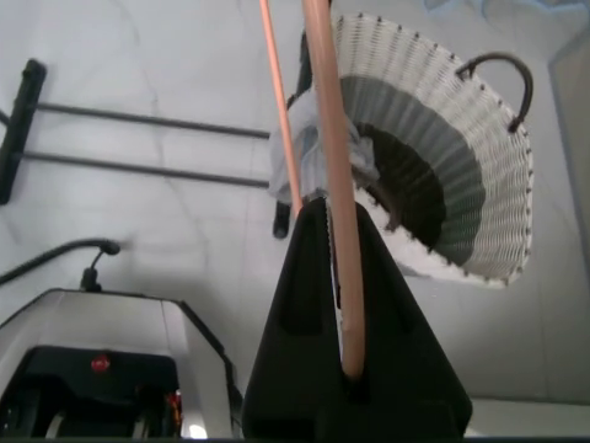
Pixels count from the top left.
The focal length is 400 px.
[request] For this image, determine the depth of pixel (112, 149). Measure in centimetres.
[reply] Around 106.0 centimetres.
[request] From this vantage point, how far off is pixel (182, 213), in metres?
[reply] That's 1.039 metres.
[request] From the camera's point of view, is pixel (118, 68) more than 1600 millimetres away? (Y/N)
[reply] N
